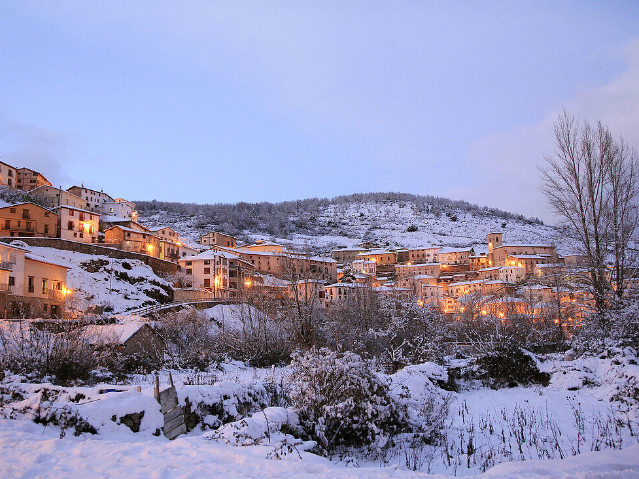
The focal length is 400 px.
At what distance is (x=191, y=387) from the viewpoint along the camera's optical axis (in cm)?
1023

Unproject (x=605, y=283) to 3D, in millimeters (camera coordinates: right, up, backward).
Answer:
(13628, -2100, -19485)

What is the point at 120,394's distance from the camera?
8917 mm

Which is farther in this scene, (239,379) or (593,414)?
(239,379)

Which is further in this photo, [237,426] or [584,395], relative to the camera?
[584,395]

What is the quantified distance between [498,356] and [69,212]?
60231 mm

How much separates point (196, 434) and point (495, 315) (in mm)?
28534

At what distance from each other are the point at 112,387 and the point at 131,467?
15.8 feet

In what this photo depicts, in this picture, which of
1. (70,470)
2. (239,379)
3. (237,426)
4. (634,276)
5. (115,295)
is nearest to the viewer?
(70,470)

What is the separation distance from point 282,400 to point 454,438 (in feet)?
16.7

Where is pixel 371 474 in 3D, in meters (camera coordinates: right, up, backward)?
(0.72, -3.30, -5.61)

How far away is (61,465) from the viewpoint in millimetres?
5610

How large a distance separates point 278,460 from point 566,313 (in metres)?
27.5

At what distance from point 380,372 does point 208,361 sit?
11.4 m

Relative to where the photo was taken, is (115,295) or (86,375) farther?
(115,295)

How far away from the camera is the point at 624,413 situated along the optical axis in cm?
1088

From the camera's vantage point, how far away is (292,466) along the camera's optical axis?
5749 millimetres

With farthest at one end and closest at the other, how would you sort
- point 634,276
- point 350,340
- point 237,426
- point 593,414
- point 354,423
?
point 350,340, point 634,276, point 593,414, point 354,423, point 237,426

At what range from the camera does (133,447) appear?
6.62 m

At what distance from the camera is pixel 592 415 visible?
10988mm

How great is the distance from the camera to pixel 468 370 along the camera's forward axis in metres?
17.2

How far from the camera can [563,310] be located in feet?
105

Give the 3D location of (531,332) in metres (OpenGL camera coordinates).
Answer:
(14.49, -6.39, -27.83)
